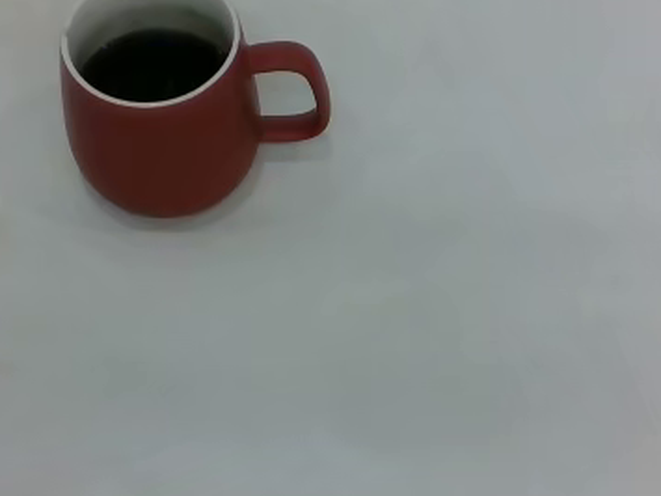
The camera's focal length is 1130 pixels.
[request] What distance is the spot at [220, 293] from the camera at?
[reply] About 54.2 centimeters.
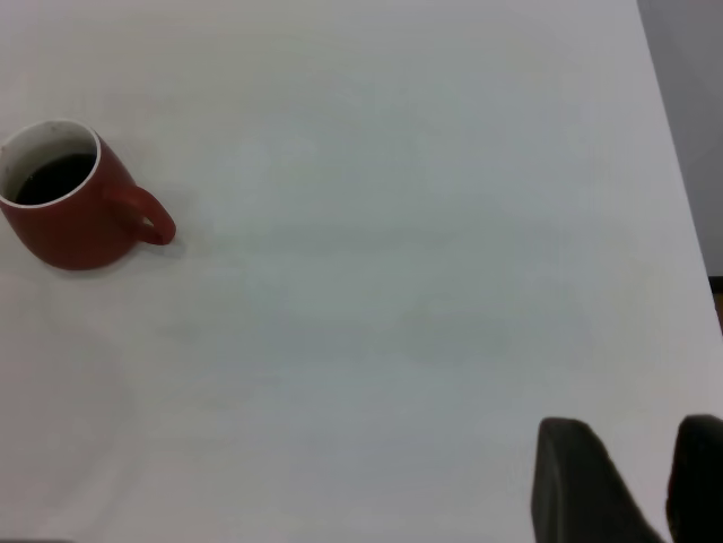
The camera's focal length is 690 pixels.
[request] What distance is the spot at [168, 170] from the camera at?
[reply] About 60.2 centimeters.
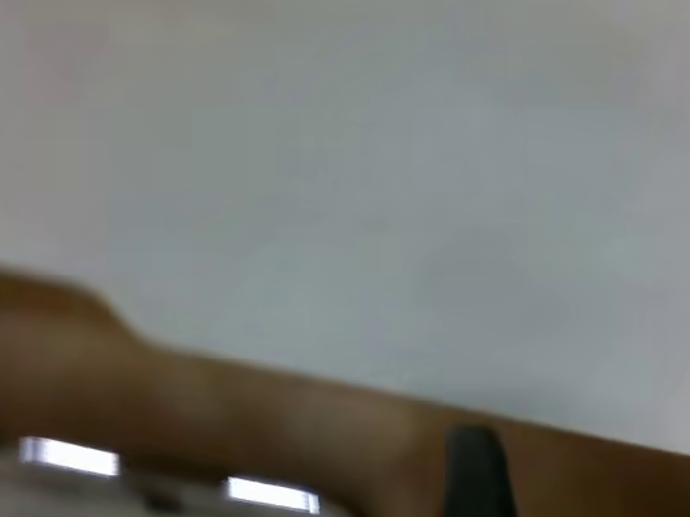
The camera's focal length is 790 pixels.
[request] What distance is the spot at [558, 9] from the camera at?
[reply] About 49.0 centimeters.
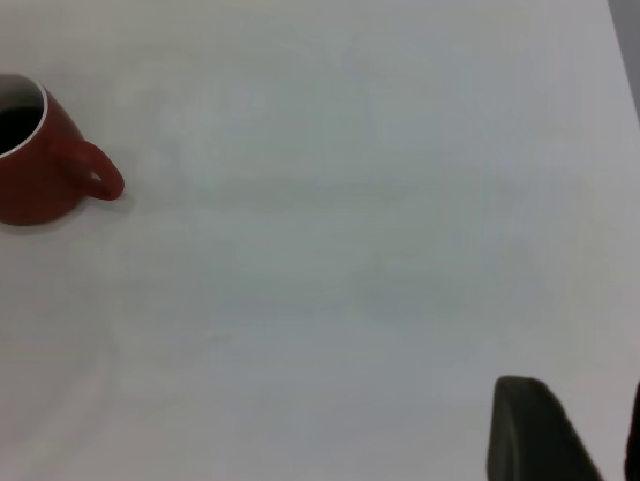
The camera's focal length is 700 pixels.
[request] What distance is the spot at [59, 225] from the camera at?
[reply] About 54.9 centimeters.
